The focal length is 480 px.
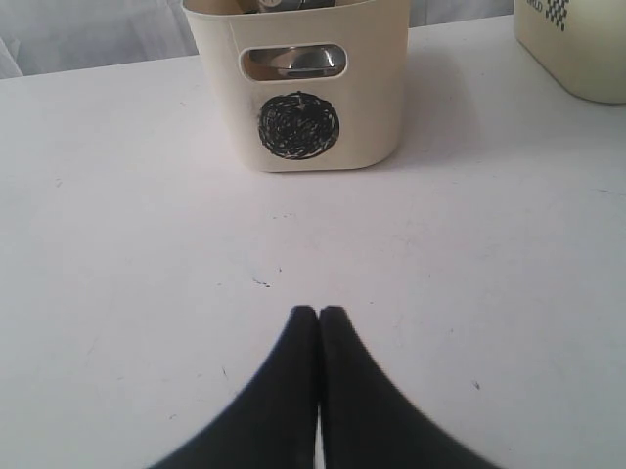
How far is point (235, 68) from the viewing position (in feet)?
1.187

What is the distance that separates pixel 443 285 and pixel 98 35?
2.200ft

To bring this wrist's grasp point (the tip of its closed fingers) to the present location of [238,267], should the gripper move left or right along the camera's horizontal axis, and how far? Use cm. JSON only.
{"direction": "left", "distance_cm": 5.4}

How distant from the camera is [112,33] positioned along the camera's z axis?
2.417 ft

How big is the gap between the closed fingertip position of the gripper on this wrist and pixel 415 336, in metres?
0.179

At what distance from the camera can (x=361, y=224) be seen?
0.369 m

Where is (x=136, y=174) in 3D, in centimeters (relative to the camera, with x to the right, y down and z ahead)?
(-16.7, -3.7, 46.3)

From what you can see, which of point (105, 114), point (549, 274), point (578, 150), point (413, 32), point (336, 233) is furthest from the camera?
point (413, 32)

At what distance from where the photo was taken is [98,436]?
256mm

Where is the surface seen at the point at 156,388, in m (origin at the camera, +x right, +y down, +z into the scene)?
(-0.088, 0.100, 0.276)

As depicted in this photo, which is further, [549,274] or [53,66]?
[53,66]

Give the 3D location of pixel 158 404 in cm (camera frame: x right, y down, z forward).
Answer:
(-8.4, 10.5, 26.8)

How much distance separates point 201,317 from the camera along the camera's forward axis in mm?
314

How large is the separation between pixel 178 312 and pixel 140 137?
26.6cm

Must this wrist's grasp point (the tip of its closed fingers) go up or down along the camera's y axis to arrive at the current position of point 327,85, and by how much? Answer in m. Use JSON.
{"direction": "up", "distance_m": 0.128}

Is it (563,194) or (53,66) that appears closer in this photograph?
(563,194)

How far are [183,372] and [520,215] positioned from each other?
258 millimetres

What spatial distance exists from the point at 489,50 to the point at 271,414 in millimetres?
609

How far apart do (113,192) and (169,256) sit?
118mm

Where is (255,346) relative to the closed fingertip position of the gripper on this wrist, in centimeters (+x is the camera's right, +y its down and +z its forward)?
(-3.5, 4.9, 17.1)

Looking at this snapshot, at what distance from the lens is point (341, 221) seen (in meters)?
0.375

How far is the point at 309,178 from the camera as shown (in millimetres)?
427

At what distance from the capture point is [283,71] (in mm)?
375

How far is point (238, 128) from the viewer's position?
0.404m

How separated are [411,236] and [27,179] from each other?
37.7cm

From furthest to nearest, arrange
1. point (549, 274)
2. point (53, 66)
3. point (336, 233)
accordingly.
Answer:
point (53, 66)
point (336, 233)
point (549, 274)

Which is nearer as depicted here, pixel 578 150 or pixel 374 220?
pixel 374 220
